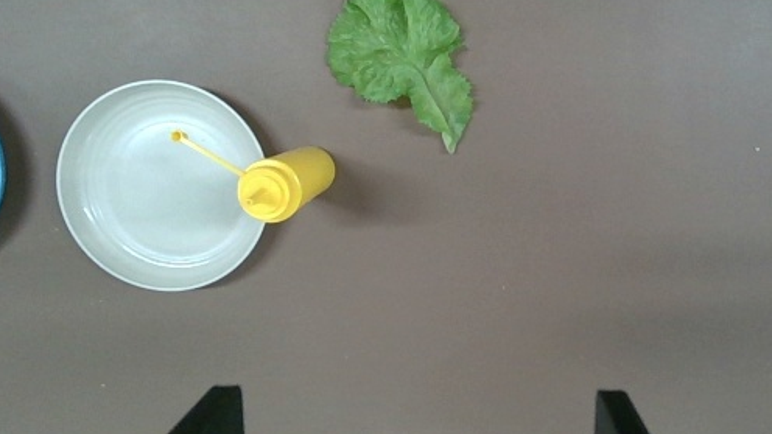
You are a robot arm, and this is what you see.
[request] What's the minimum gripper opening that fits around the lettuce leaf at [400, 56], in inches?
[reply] I'd say 4.1 in.
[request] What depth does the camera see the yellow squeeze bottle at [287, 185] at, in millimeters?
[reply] Maybe 433 mm.
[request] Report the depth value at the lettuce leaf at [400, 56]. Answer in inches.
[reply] I'd say 21.9 in.
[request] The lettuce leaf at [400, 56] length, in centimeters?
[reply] I make the lettuce leaf at [400, 56] about 14.6 cm.
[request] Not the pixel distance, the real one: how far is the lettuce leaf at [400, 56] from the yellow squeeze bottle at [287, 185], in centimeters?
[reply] Best guess: 18.5 cm.
